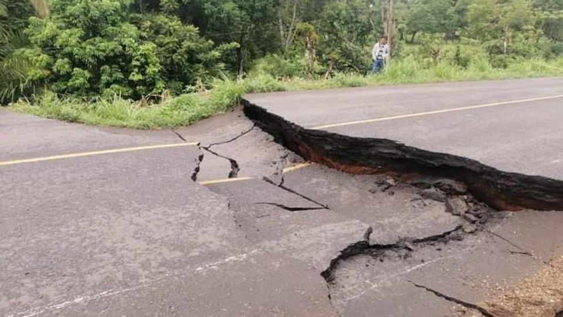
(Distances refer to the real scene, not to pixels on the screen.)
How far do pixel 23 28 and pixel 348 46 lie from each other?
12.9 meters

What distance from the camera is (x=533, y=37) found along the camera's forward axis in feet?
116

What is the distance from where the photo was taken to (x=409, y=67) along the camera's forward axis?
13.1m

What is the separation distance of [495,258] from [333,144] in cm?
250

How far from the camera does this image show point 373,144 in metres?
5.57

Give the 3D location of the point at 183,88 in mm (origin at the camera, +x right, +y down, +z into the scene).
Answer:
(-3394, -2416, 16719)

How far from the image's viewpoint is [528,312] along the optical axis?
3018 millimetres

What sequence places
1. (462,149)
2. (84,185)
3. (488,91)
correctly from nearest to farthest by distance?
(84,185) < (462,149) < (488,91)

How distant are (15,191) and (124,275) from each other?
185 centimetres

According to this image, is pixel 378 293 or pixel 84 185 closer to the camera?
pixel 378 293

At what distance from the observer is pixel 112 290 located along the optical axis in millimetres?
2873

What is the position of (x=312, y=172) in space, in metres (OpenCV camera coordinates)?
(0.35, 0.16, 5.45)

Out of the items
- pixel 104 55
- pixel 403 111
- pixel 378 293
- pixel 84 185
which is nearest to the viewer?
pixel 378 293

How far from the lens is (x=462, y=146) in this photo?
18.2 feet

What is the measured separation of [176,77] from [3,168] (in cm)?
1296

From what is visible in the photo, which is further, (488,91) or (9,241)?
(488,91)

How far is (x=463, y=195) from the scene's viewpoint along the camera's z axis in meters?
4.68

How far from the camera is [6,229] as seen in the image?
140 inches

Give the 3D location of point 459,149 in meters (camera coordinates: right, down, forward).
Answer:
(1.99, -0.10, 5.37)

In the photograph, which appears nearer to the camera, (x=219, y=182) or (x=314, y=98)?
(x=219, y=182)

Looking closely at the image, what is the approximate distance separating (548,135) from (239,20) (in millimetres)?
17721

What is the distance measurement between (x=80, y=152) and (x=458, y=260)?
13.4ft

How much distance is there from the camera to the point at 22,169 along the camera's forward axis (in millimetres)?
4770
